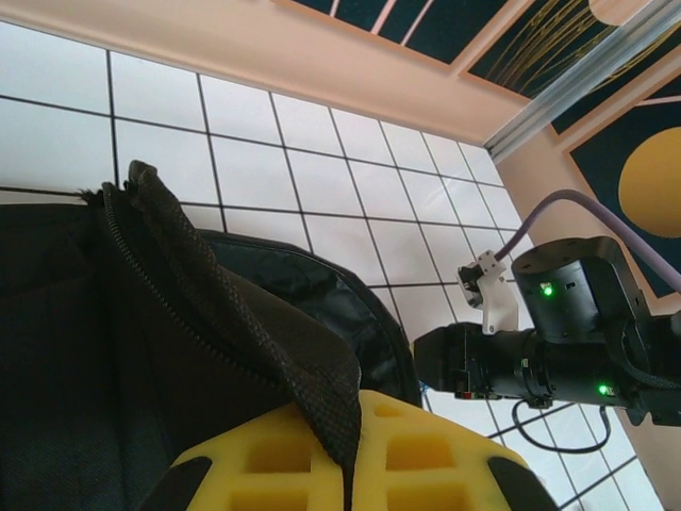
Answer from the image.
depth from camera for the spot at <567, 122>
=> Approx. 81.3 centimeters
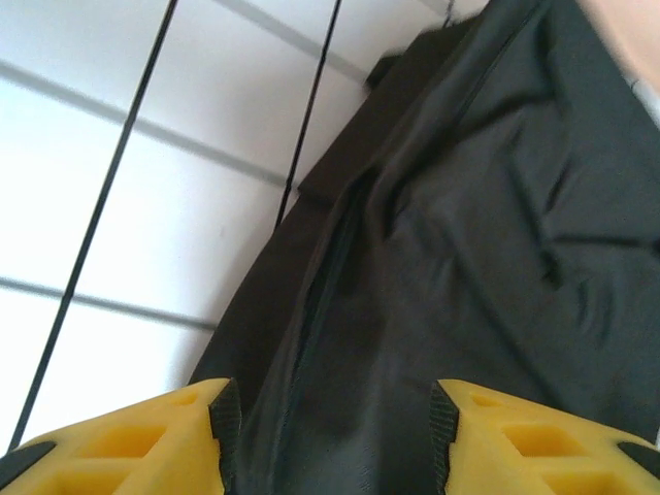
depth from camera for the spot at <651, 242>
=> Approx. 29.3 centimeters
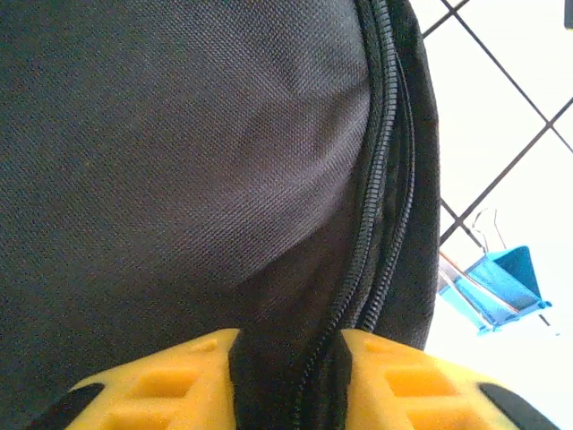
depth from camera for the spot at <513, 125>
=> Approx. 23.1 centimeters
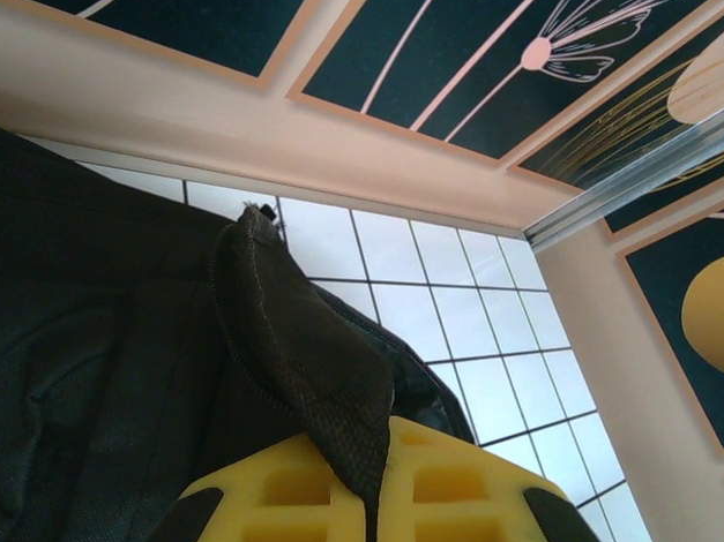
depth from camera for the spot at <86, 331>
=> Approx. 31.7 centimeters
